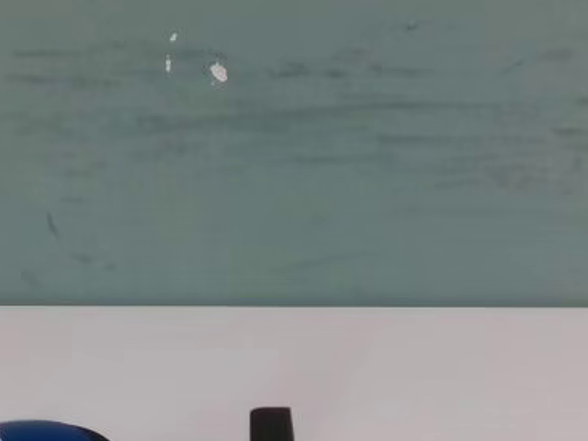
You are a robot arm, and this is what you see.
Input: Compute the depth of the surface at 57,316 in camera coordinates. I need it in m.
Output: 0.526
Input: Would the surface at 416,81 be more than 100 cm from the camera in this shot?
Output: Nope.
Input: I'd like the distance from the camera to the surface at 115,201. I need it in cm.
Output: 51.8
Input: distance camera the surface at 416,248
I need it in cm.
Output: 49.1
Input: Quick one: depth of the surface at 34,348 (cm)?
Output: 48.4
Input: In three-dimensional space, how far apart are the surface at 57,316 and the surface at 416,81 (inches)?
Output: 9.0
